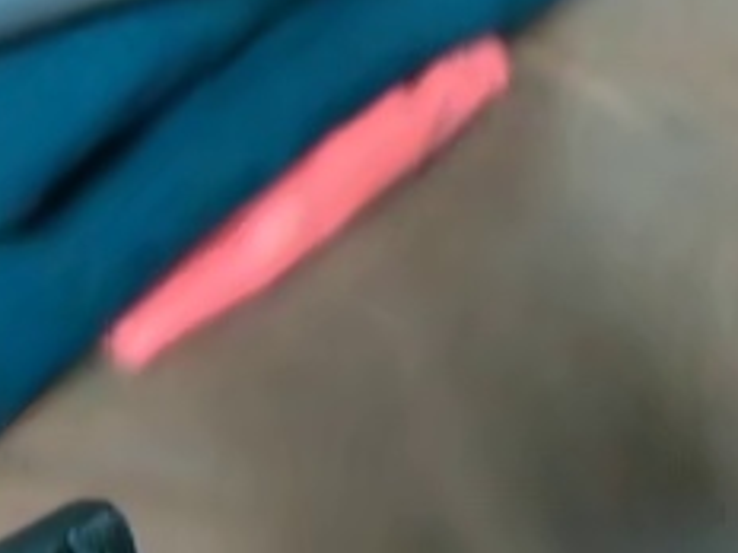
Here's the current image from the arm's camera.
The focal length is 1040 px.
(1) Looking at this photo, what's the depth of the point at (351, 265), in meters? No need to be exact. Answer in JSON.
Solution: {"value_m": 0.33}
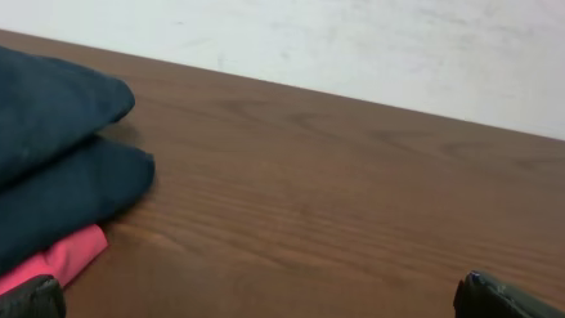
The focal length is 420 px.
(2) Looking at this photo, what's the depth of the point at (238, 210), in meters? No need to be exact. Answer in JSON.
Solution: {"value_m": 0.37}
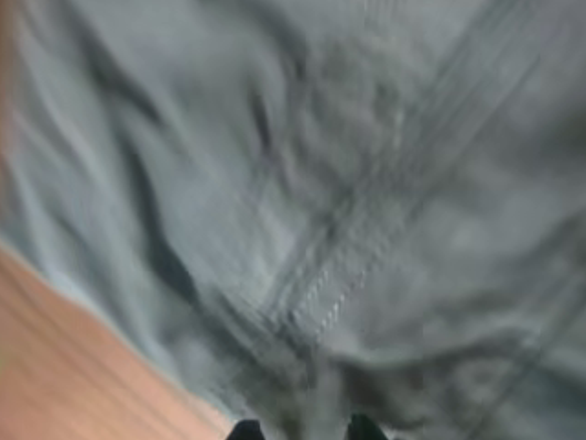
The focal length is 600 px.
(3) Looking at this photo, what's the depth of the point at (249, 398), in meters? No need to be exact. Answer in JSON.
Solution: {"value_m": 0.24}
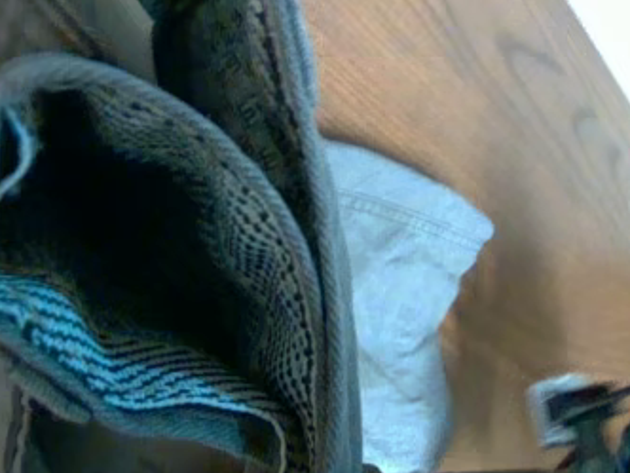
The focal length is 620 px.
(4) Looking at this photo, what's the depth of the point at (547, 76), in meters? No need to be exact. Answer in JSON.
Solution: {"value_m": 0.56}
